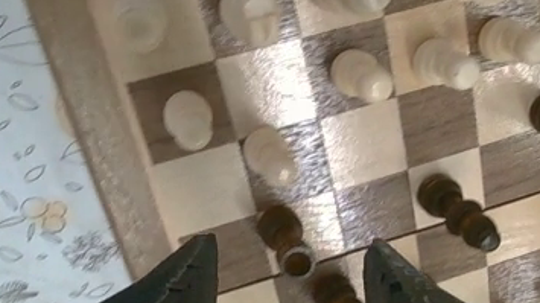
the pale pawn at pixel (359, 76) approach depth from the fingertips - 2.7 in
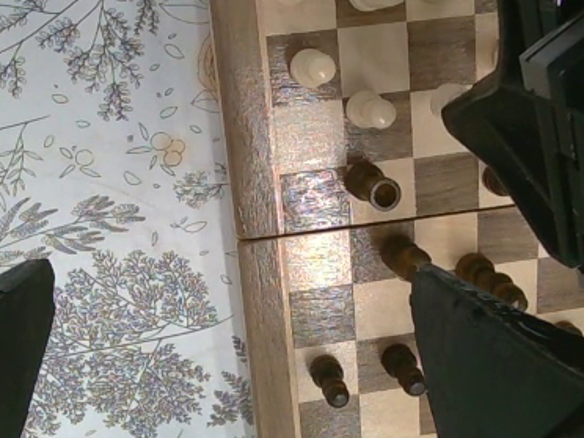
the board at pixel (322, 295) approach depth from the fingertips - 2.7 in
